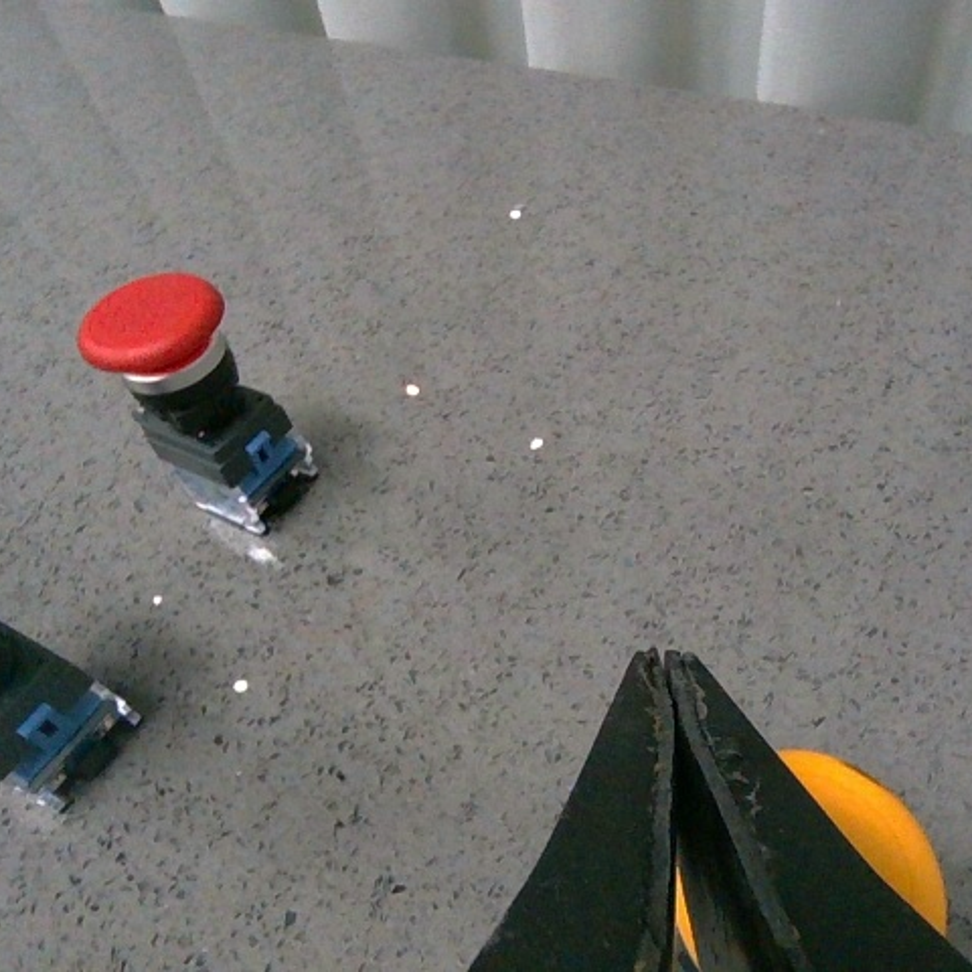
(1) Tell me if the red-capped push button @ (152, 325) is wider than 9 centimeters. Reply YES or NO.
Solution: NO
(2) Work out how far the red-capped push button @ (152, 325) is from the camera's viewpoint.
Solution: It's 22.0 centimeters away.
